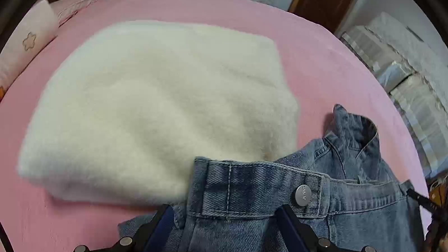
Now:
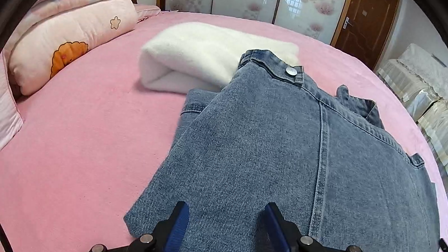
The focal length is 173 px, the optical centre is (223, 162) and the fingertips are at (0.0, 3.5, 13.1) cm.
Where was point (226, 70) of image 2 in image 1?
[166, 169]
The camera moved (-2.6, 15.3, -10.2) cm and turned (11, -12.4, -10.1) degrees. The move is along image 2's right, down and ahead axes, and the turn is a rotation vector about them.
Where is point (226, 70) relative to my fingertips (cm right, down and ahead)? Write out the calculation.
Same point in image 1: (166, 169)
Lens distortion: too large to triangulate
Depth by eye ≈ 21.6 cm
Right of the camera ≈ 0.4 cm
Down from the camera ≈ -12.8 cm
From the fingertips = (right, down, depth) - fingertips = (0.4, -12.8, 21.6) - (0.0, 3.5, 13.1) = (0.4, -16.3, 8.5) cm
Between the fingers? no
